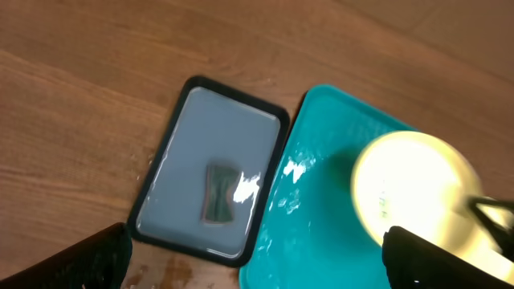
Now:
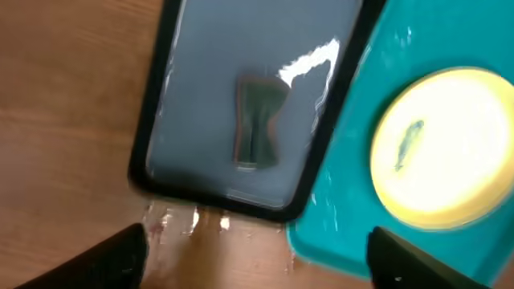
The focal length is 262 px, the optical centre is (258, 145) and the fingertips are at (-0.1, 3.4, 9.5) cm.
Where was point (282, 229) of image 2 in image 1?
[235, 276]
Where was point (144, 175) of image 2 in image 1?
[135, 228]
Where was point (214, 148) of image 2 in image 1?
[188, 210]
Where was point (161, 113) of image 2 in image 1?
[154, 183]
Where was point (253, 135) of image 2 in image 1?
[217, 200]
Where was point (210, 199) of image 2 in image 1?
[181, 250]
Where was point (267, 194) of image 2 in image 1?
[225, 246]
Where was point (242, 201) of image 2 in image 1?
[206, 251]
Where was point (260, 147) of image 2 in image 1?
[221, 208]
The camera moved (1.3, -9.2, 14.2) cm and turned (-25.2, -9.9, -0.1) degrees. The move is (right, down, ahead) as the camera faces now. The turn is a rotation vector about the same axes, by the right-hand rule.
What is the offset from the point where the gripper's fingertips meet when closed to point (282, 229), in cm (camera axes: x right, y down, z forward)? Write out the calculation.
Match in image 1: (235, 276)
Lens distortion: small
Without the rotation = (235, 276) rotated by (25.2, 9.9, 0.1) degrees = (281, 151)
Parallax in y = 151 - 229 = -78 px
Pixels from centre = 151 - 145 = 6 px
Depth = (focal length · move down - pixels from centre · move ahead) / parallax = (262 · (-9.2) - 6 · 14.2) / (-78) = (-2410.4 - 85.2) / (-78) = -2495.6 / (-78) = 32.0 cm
Right of the camera = (x - centre x) · depth / focal length = (282 - 258) · 32.0 / 262 = 2.9 cm
Down from the camera = (y - centre y) · depth / focal length = (229 - 145) · 32.0 / 262 = 10.3 cm
From the fingertips = (right, down, depth) - fingertips = (2.9, 10.3, 32.0) - (-0.1, 3.4, 9.5) = (3.0, 6.9, 22.5) cm
Between the fingers? no
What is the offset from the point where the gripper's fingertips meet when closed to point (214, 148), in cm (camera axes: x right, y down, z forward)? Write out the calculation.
Match in image 1: (188, 210)
Lens distortion: small
Without the rotation = (188, 210) rotated by (25.2, 9.9, 0.1) degrees = (236, 92)
Parallax in y = 92 - 148 = -56 px
Pixels from centre = 92 - 145 = -53 px
Depth = (focal length · move down - pixels from centre · move ahead) / parallax = (262 · (-9.2) - (-53) · 14.2) / (-56) = (-2410.4 - (-752.6)) / (-56) = -1657.8 / (-56) = 29.6 cm
Right of the camera = (x - centre x) · depth / focal length = (214 - 258) · 29.6 / 262 = -5.0 cm
Down from the camera = (y - centre y) · depth / focal length = (148 - 145) · 29.6 / 262 = 0.3 cm
From the fingertips = (right, down, depth) - fingertips = (-5.0, 0.3, 29.6) - (-0.1, 3.4, 9.5) = (-4.9, -3.1, 20.1) cm
Between the fingers? no
